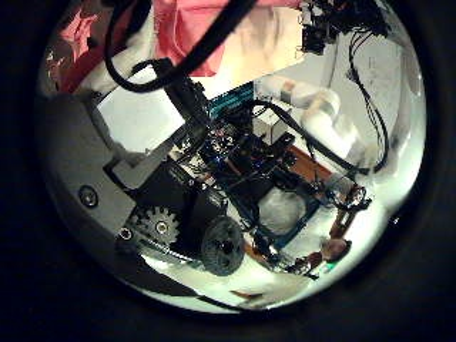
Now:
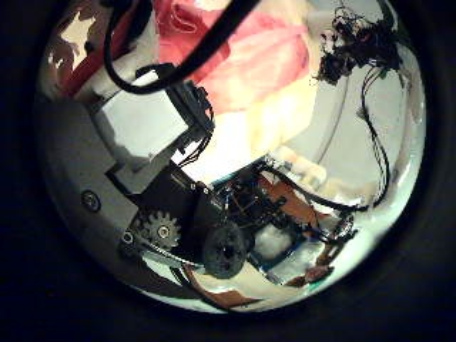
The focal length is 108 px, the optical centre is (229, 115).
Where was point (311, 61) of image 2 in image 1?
out of view
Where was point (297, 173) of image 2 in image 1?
[298, 102]
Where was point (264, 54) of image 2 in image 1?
out of view
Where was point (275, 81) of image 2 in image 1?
out of view
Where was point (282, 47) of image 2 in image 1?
out of view
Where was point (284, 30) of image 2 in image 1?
out of view
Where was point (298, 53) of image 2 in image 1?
out of view
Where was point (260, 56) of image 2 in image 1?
out of view
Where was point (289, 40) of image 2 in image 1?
out of view
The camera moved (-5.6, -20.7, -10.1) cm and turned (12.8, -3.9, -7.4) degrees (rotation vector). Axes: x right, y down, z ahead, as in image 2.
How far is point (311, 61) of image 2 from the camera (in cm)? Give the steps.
Same point in image 1: out of view, so can't triangulate
Estimated depth ≈ 42.5 cm
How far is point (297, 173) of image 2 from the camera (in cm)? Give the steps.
Same point in image 1: (298, 102)
Lens distortion: too large to triangulate
Estimated depth ≈ 40.8 cm
